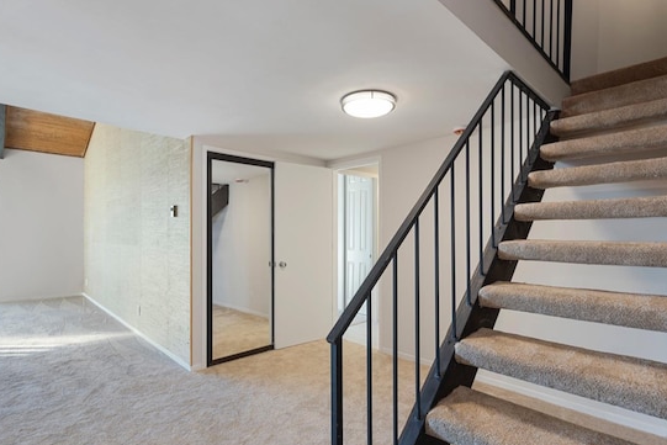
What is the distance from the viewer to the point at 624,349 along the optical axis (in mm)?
2395

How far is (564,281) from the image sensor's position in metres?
2.66

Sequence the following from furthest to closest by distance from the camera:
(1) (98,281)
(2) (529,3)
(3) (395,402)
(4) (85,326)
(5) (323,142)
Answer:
(1) (98,281), (4) (85,326), (5) (323,142), (2) (529,3), (3) (395,402)

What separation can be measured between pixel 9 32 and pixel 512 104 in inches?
102

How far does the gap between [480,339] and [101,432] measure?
7.77 ft

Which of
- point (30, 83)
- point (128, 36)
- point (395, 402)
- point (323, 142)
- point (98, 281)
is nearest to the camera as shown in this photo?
point (395, 402)

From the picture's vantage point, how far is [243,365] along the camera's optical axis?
11.4 ft

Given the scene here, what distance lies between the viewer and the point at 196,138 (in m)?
3.41

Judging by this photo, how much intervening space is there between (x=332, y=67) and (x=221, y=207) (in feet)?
7.91

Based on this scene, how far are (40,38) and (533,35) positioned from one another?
289 cm

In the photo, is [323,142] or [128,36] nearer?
[128,36]

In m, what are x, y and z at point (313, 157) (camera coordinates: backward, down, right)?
(-4.35, -0.75, -0.23)

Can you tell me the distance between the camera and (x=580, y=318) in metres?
1.45

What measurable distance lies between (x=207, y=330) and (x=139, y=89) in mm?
2134

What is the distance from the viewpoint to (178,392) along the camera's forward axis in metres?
2.88

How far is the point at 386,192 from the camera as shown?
149 inches

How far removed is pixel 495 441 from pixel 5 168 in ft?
28.0

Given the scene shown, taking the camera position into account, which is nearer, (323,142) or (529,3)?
(529,3)

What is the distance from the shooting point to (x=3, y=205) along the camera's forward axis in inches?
262

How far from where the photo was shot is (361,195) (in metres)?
5.47

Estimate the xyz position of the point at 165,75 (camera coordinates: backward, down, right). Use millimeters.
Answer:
(-2149, -825, -946)

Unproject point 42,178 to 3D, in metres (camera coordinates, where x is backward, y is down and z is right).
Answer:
(-7.10, -0.82, -5.45)
